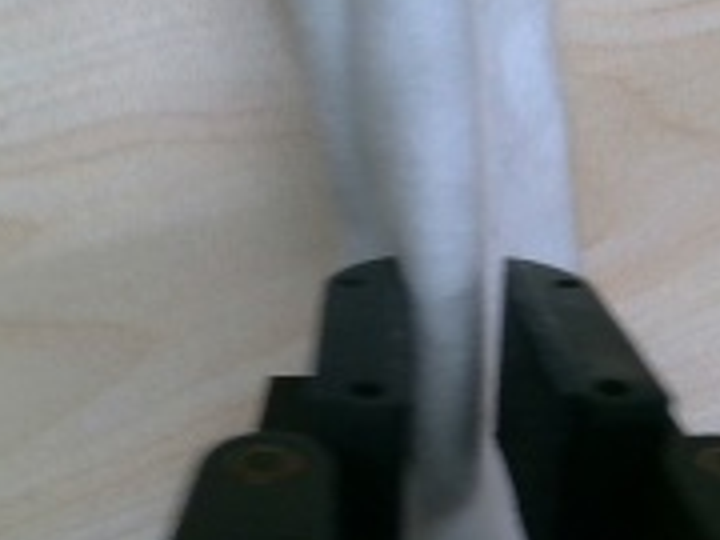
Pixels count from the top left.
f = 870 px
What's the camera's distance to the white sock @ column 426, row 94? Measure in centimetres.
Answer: Along the camera's viewing axis, the white sock @ column 426, row 94 is 10.4 centimetres out.
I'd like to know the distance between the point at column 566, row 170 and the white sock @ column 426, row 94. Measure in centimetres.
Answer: The distance from the point at column 566, row 170 to the white sock @ column 426, row 94 is 3.4 centimetres.
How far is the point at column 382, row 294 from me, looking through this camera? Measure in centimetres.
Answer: Measured from the camera, the point at column 382, row 294 is 10.2 centimetres away.
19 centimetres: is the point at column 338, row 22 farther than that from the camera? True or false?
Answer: false
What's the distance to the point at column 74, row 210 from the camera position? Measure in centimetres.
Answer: The point at column 74, row 210 is at a depth of 13.5 centimetres.
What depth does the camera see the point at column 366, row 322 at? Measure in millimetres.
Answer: The estimated depth of the point at column 366, row 322 from the camera is 94 millimetres.
